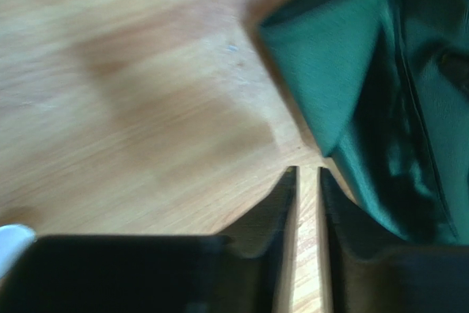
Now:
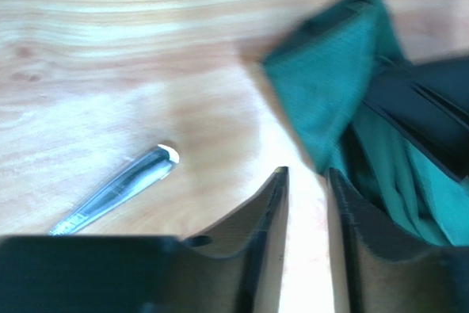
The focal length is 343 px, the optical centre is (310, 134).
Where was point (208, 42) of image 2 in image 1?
[7, 59]
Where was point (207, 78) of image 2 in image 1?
[29, 113]
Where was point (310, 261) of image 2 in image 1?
hidden
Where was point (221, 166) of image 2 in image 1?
[99, 217]
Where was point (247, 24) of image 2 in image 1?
[67, 17]
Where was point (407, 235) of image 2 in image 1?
on the gripper
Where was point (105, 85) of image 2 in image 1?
out of view
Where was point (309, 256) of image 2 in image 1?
hidden
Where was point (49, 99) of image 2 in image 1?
out of view
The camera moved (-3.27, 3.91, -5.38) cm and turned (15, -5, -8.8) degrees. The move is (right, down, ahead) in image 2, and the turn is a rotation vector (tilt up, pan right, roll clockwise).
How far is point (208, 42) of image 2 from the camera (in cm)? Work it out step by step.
In image 1: (7, 59)
Lens distortion: small
Without the rotation = (7, 59) rotated by (-15, 5, 8.8) degrees = (73, 113)
Disparity in x = 73 − 208 = -135 px
Pixels from centre = 73 − 310 = -237 px
Depth = (focal length × move right − pixels from centre × move ahead) / disparity = (343 × (-3.27) − (-237) × (-5.38)) / (-135) = (-1121.61 − 1275.06) / (-135) = -2396.67 / (-135) = 17.8 cm
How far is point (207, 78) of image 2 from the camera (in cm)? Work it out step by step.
In image 1: (29, 113)
Lens distortion: small
Without the rotation = (29, 113) rotated by (-15, 5, 8.8) degrees = (74, 163)
Disparity in x = 74 − 207 = -133 px
Pixels from centre = 74 − 310 = -236 px
Depth = (focal length × move right − pixels from centre × move ahead) / disparity = (343 × (-3.27) − (-236) × (-5.38)) / (-133) = (-1121.61 − 1269.68) / (-133) = -2391.29 / (-133) = 18.0 cm
